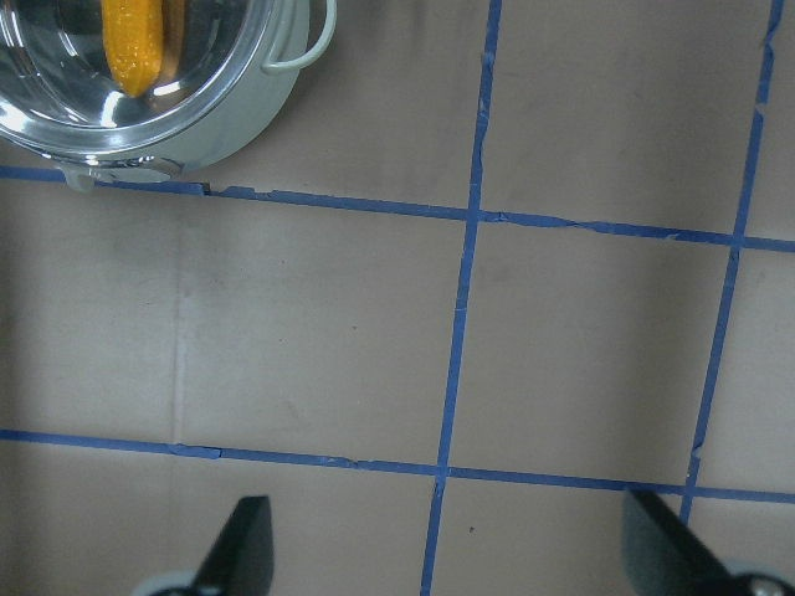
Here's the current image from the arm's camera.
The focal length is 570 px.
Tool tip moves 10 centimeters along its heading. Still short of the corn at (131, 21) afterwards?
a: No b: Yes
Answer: b
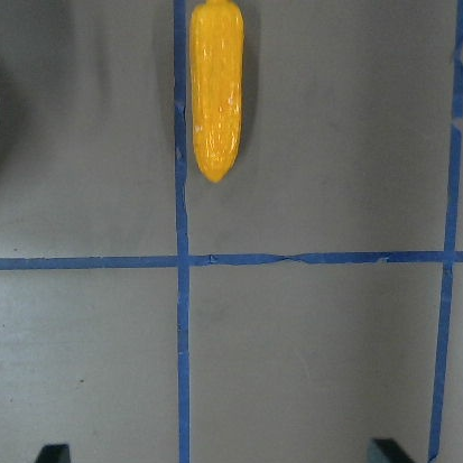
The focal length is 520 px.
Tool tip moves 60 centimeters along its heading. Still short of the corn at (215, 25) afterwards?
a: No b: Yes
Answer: a
